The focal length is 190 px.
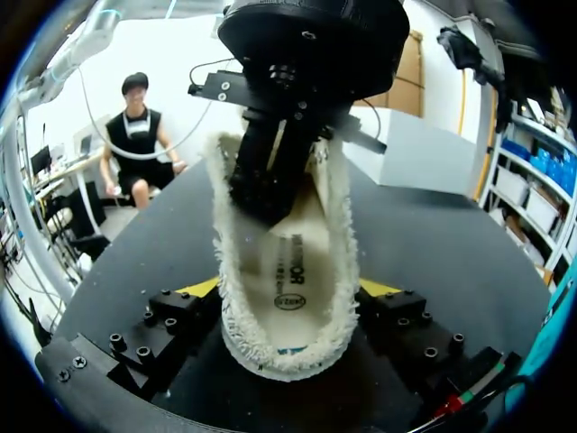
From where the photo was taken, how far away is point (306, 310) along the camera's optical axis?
0.303ft

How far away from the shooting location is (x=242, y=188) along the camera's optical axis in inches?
4.07

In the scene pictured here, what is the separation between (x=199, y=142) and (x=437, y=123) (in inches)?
83.37

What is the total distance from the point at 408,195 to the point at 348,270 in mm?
286

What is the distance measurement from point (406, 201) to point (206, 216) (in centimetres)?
29.8

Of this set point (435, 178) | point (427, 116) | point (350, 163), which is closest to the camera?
point (435, 178)

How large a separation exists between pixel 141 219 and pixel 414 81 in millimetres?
1828

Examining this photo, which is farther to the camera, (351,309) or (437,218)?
(437,218)

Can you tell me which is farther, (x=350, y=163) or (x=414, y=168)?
(x=350, y=163)

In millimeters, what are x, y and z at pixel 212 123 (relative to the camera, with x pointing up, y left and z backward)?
(762, 647, -1374)

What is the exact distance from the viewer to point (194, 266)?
0.475 feet

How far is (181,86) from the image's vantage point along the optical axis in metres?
1.144

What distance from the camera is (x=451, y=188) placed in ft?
1.096

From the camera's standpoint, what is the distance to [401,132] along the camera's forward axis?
27.4cm

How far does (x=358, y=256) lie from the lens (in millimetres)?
166

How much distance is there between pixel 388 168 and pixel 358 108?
181 millimetres

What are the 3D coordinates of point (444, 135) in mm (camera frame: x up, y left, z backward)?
(161, -315, -270)

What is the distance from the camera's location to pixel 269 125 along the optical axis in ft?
0.301

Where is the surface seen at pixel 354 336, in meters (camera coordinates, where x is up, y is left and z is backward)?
(-0.075, -0.040, -0.096)

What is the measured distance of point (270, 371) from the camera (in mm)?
64

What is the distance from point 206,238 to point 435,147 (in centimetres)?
42.2

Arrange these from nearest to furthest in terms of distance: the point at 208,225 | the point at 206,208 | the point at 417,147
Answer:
1. the point at 208,225
2. the point at 206,208
3. the point at 417,147

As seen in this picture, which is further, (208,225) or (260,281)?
(208,225)
